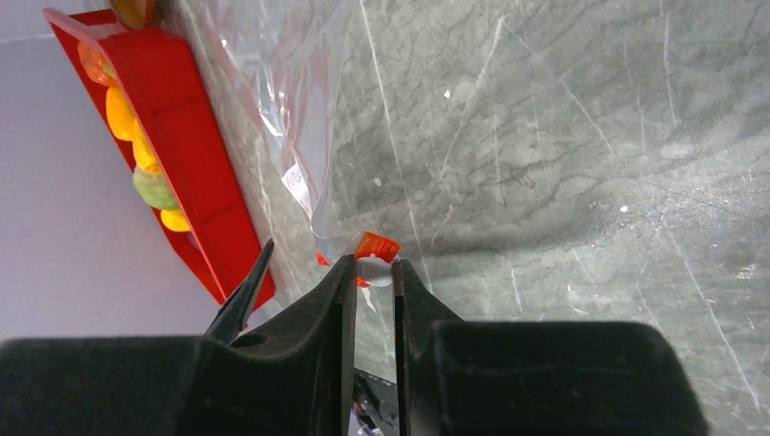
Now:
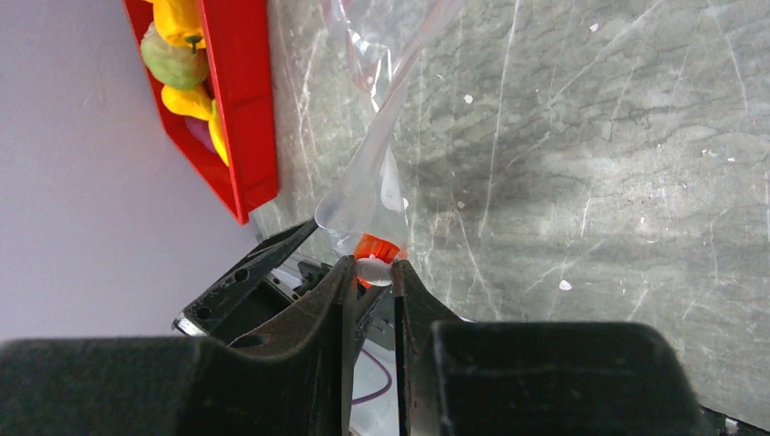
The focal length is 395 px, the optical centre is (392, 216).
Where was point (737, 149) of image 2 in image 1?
[624, 197]
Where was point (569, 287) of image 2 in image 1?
hidden
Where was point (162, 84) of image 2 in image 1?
[158, 209]
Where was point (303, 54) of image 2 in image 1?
[253, 162]
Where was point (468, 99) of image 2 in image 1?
[378, 182]
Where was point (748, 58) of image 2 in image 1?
[589, 98]
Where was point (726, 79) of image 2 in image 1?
[580, 123]
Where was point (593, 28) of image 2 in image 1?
[447, 95]
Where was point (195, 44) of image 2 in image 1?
hidden
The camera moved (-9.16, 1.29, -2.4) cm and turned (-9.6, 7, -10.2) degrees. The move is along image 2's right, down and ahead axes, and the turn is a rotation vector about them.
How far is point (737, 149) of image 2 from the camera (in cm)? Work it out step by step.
Match in image 1: (624, 197)
Lens distortion: small
With the camera's turn undone = (624, 197) rotated by (9.6, -7, 10.2) degrees = (571, 169)
Parallax in x = 571 - 737 = -166 px
Pixels from centre = 571 - 392 = 179 px
Depth = (focal length · move right - pixels from centre · move ahead) / parallax = (395 · (-9.16) - 179 · (-2.4)) / (-166) = (-3618.2 - (-429.6)) / (-166) = -3188.6 / (-166) = 19.2 cm
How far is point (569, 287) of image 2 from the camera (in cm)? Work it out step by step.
Match in image 1: hidden, so can't triangulate
Estimated depth ≈ 29.9 cm
